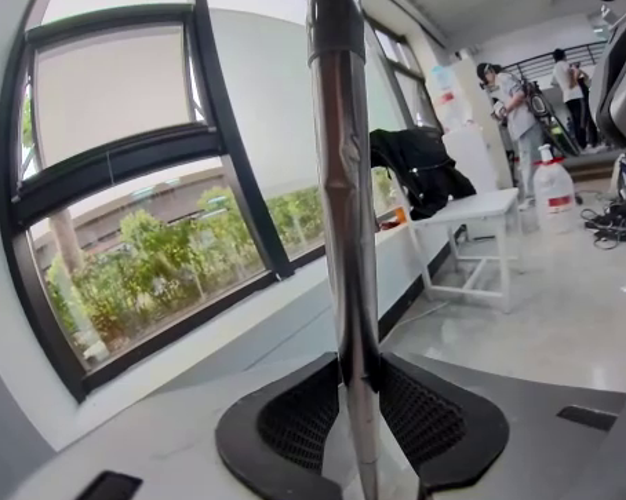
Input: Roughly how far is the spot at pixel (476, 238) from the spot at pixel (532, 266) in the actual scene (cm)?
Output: Somewhere around 62.5 cm.
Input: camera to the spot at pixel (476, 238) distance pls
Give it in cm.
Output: 127.8 cm.
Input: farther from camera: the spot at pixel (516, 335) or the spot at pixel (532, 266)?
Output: I'd go with the spot at pixel (532, 266).
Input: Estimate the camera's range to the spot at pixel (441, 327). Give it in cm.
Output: 70.6 cm.
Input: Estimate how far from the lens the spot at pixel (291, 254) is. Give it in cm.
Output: Somewhere near 98.6 cm.
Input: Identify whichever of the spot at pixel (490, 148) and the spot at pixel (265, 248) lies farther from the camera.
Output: The spot at pixel (490, 148).
